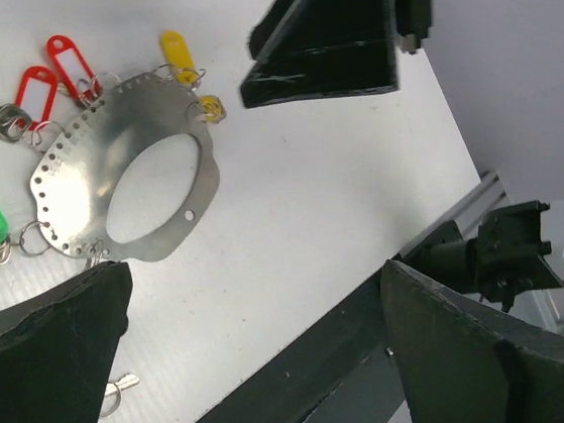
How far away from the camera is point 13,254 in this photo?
10.32 inches

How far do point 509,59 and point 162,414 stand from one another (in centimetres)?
67.6

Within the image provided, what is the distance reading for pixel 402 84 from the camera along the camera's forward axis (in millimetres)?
617

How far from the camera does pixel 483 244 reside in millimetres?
453

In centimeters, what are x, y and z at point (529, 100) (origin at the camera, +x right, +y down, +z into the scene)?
(37.2, -16.8, 68.0)

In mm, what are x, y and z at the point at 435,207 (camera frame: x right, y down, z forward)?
(201, -5, 590)

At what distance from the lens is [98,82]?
330 millimetres

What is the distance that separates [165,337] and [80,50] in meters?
0.226

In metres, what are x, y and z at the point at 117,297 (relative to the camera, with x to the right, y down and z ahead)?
(-0.052, 0.027, 0.135)

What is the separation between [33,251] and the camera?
10.63 inches

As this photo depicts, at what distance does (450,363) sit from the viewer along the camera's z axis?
0.097m

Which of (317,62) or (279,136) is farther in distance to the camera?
(279,136)

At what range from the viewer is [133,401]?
0.935 ft

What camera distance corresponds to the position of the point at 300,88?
226 mm

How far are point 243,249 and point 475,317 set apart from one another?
291 millimetres

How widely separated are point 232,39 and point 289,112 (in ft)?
0.300

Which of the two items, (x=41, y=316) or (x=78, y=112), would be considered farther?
(x=78, y=112)

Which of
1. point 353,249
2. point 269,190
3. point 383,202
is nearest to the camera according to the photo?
point 269,190

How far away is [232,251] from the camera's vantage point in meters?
0.368

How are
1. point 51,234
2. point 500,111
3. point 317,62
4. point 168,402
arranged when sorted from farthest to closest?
point 500,111 > point 168,402 > point 51,234 > point 317,62

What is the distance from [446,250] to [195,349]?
12.35 inches

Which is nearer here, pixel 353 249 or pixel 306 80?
pixel 306 80

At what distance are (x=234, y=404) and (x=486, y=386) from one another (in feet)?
0.935
